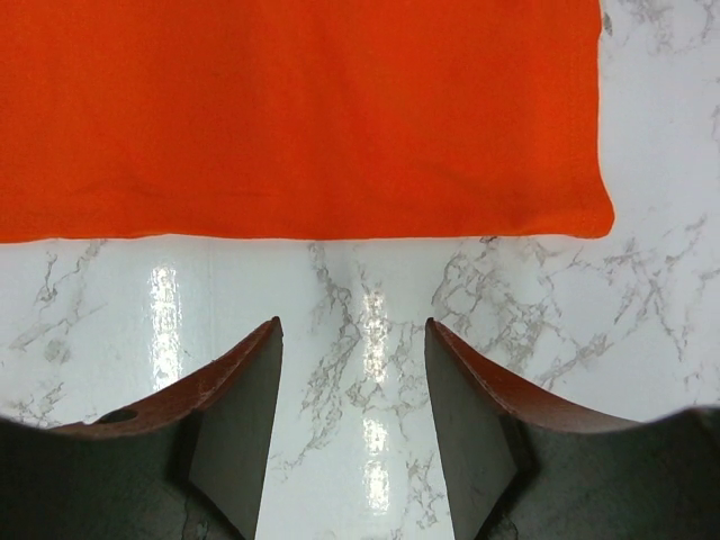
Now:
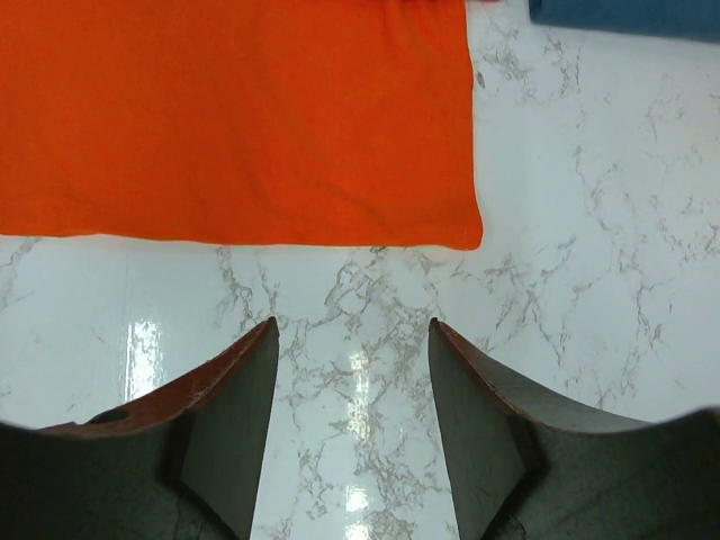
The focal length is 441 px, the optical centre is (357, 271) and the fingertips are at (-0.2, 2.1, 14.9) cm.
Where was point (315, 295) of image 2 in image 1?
[420, 294]
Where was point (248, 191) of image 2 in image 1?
[342, 176]
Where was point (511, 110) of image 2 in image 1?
[642, 63]
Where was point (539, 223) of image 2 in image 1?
[666, 201]
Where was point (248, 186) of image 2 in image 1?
[342, 169]
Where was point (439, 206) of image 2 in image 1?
[560, 187]
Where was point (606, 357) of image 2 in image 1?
out of view
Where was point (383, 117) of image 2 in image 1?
[495, 78]
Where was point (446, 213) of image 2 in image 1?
[568, 194]
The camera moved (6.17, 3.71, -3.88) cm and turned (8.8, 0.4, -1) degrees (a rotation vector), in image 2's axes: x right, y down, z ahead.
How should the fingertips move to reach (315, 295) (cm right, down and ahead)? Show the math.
Same point in image 1: (420, 294)
Lens distortion: small
With the camera's turn undone = (420, 294) rotated by (-8.8, -0.4, 1) degrees = (417, 364)
Shift in x = 417 − 315 = 102 px
Pixels from centre = 417 − 357 = 60 px
Depth = (focal length × move right − pixels from centre × move ahead) / shift = (441 × 6.17 − 60 × (-3.88)) / 102 = (2720.97 − (-232.8)) / 102 = 2953.77 / 102 = 29.0 cm
Right of the camera = (x − centre x) × depth / focal length = (315 − 357) × 29.0 / 441 = -2.8 cm
Down from the camera = (y − centre y) × depth / focal length = (295 − 271) × 29.0 / 441 = 1.6 cm
From the fingertips = (right, down, depth) − fingertips = (-2.8, 1.6, 29.0) − (-0.2, 2.1, 14.9) = (-2.6, -0.5, 14.1) cm
Between the fingers? no
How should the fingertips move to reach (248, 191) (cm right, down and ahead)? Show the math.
Same point in image 1: (342, 176)
Lens distortion: small
With the camera's turn undone = (342, 176) rotated by (-8.8, -0.4, 1) degrees = (340, 245)
Shift in x = 340 − 248 = 92 px
Pixels from centre = 340 − 357 = -17 px
Depth = (focal length × move right − pixels from centre × move ahead) / shift = (441 × 6.17 − (-17) × (-3.88)) / 92 = (2720.97 − 65.96) / 92 = 2655.01 / 92 = 28.9 cm
Right of the camera = (x − centre x) × depth / focal length = (248 − 357) × 28.9 / 441 = -7.1 cm
Down from the camera = (y − centre y) × depth / focal length = (191 − 271) × 28.9 / 441 = -5.2 cm
From the fingertips = (right, down, depth) − fingertips = (-7.1, -5.2, 28.9) − (-0.2, 2.1, 14.9) = (-6.9, -7.3, 14.0) cm
Between the fingers? no
